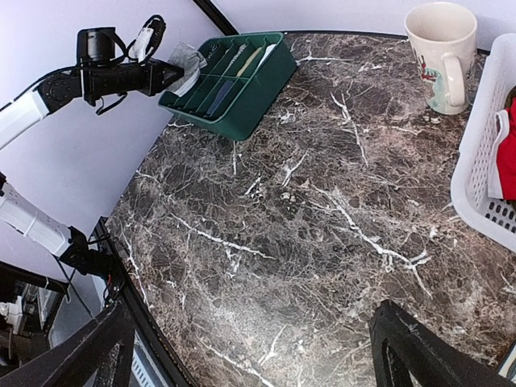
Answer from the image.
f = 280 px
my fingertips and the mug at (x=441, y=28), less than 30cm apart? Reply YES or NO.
NO.
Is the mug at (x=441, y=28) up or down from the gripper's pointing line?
Up.
